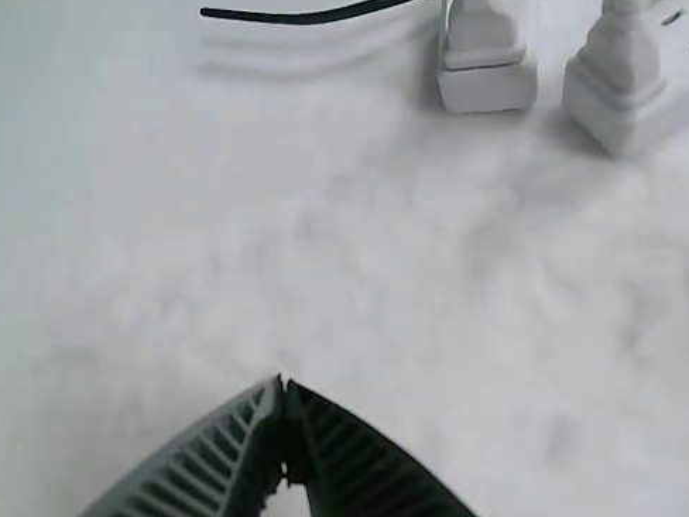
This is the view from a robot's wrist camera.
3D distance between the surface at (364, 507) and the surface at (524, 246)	11.2 cm
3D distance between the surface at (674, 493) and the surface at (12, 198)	24.6 cm
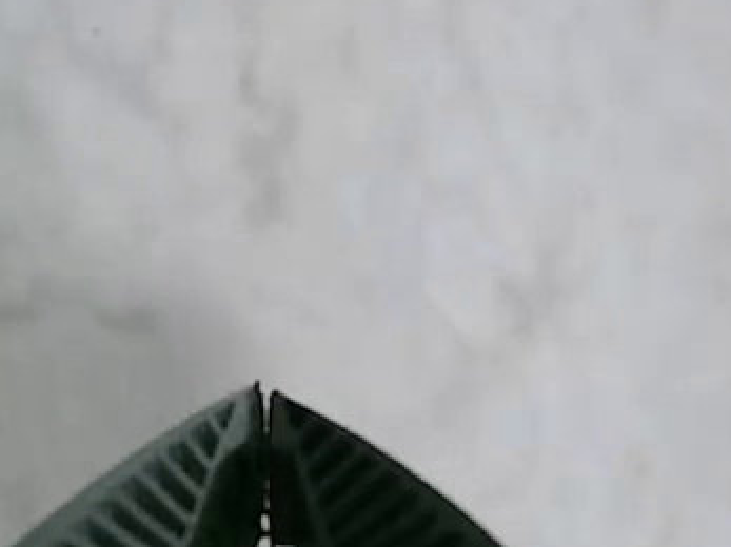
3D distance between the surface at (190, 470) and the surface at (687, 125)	8.4 cm
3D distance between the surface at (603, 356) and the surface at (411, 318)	2.9 cm
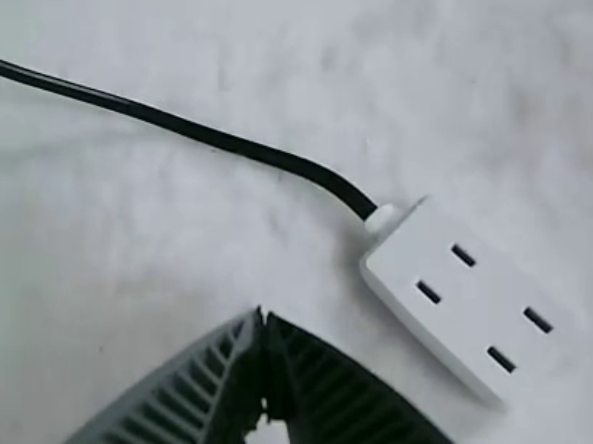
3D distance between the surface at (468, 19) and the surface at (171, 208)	10.5 cm
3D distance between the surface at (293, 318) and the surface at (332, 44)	8.5 cm
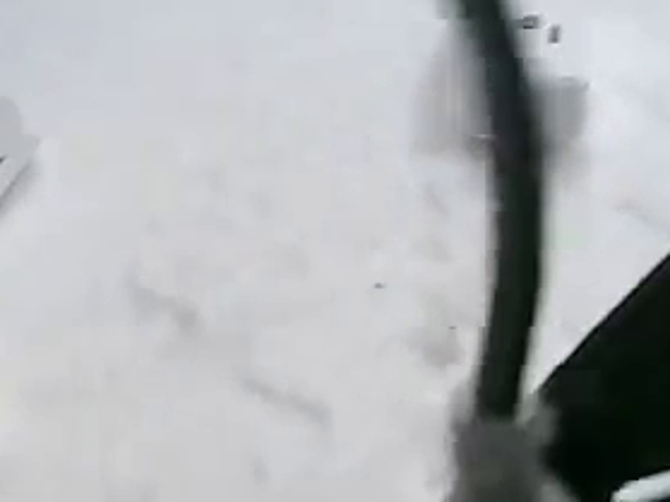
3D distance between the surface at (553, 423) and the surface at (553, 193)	15.2 cm
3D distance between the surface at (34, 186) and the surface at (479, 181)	12.8 cm
